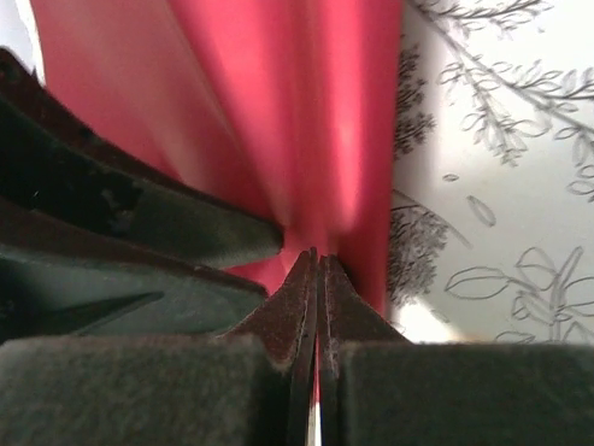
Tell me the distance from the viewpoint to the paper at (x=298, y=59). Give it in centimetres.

It's about 13.6 centimetres away.

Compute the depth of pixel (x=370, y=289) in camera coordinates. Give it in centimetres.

That's 14.6 centimetres.

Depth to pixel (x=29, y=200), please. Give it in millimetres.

177 millimetres or so.

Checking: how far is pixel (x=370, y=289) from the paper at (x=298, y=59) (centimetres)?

They're about 7.2 centimetres apart.

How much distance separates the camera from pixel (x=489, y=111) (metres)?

Around 0.100 metres.

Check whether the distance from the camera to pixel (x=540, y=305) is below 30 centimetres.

yes

